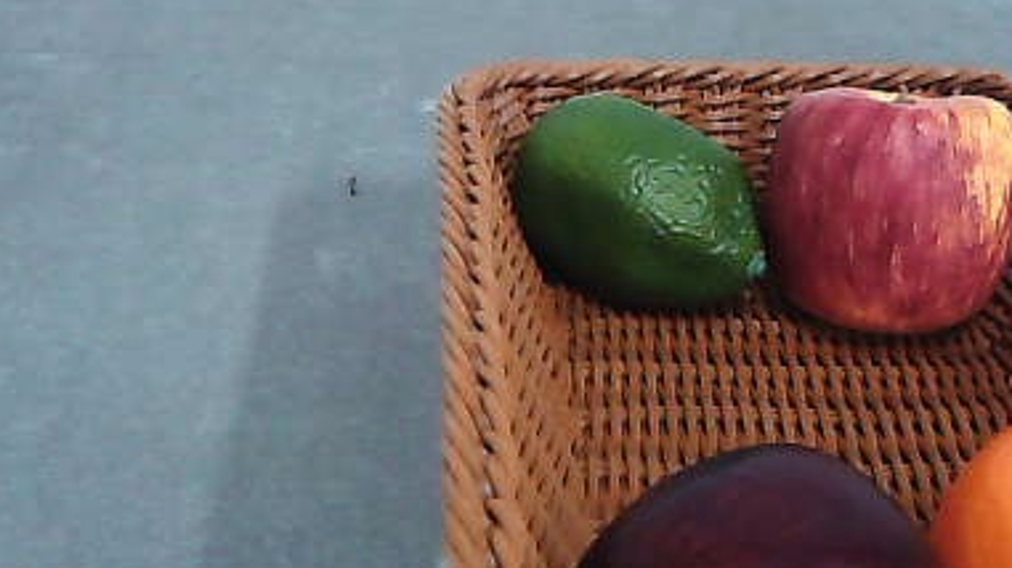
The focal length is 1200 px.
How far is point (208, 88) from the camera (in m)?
0.55
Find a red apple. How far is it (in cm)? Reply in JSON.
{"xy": [893, 208], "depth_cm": 32.4}
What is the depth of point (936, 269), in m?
0.33
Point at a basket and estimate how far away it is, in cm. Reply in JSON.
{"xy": [580, 396], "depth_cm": 33.4}
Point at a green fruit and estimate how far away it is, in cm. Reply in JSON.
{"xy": [633, 208], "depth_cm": 34.5}
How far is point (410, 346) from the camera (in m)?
0.37
